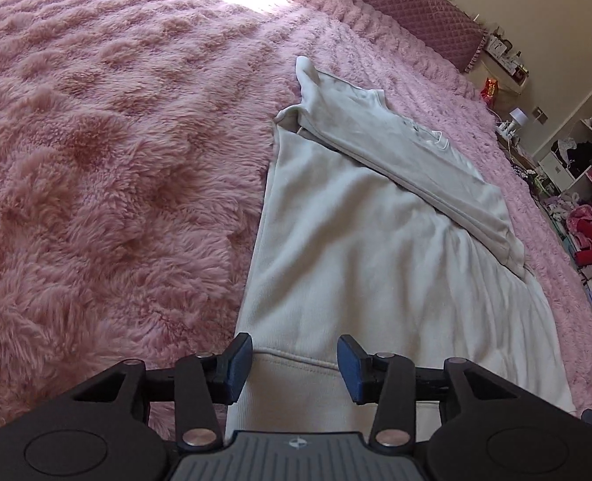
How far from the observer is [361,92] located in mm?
580

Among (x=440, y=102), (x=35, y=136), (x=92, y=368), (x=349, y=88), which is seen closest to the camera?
(x=92, y=368)

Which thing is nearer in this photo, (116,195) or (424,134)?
(116,195)

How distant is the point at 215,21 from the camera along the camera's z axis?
47.6cm

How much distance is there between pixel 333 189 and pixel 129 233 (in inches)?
7.23

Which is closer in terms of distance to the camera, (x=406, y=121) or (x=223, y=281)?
(x=223, y=281)

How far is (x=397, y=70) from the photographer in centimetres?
113.4

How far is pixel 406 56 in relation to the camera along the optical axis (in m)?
1.452

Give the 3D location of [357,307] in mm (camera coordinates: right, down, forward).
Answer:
(44, 48, 232)

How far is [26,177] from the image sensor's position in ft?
0.508

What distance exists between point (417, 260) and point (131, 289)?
0.837 ft

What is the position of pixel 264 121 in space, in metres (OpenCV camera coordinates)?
(-0.033, -0.125, 0.329)

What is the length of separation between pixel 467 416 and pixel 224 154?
257 millimetres

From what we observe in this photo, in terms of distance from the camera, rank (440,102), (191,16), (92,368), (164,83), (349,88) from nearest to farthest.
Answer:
(92,368), (164,83), (191,16), (349,88), (440,102)

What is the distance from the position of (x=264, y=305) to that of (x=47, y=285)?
0.397 feet

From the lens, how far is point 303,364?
0.551 ft

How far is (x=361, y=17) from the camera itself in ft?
4.481

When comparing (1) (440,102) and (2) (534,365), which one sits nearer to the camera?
(2) (534,365)

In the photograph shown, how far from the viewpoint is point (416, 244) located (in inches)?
12.77

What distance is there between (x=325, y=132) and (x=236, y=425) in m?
0.313

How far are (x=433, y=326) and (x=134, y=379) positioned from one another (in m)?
0.250

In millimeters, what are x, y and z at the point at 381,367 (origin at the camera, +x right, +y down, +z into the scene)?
(28, 42, 100)

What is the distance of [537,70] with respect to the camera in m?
1.812
